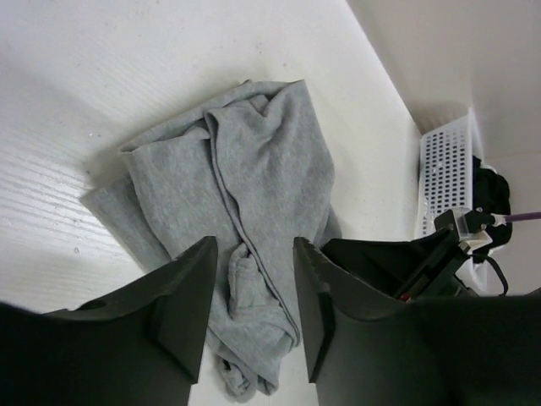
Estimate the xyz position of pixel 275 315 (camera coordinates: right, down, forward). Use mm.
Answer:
(10, 94, 285)

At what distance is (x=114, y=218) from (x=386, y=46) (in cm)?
56.7

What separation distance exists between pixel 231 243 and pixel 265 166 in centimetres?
7.1

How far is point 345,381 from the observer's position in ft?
0.23

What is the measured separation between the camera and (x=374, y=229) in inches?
20.31

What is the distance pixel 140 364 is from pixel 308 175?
25.5 centimetres

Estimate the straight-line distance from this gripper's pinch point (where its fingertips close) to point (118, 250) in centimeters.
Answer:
10.3

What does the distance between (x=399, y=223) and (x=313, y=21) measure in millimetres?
376

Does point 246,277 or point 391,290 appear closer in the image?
point 246,277

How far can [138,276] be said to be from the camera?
0.701ft

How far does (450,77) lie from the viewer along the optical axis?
61.7cm

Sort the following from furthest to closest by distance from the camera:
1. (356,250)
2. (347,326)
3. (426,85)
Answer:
(426,85) > (356,250) > (347,326)

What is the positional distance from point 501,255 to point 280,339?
27.75 inches

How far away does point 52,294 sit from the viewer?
176 mm

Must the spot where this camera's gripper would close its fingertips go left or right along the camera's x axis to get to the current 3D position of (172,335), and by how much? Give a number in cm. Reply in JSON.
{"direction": "left", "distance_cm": 2.1}

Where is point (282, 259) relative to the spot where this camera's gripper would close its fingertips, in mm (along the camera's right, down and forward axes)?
(21, 30, 148)

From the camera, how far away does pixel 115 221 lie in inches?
7.98

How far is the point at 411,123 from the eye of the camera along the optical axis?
69.8 cm

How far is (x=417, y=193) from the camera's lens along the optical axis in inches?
27.36

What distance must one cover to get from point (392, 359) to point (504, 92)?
30.09 inches

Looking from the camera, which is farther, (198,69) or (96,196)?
(198,69)

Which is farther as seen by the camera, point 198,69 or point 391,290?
point 391,290

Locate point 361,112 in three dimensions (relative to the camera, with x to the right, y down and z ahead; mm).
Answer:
(147, -144, 498)

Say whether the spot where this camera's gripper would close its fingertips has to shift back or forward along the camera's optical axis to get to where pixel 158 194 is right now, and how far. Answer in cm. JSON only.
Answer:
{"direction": "forward", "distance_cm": 5.4}

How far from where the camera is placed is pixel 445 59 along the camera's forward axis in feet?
1.90

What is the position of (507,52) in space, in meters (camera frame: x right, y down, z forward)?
(0.403, -0.257, 0.540)

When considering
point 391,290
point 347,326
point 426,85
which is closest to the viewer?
point 347,326
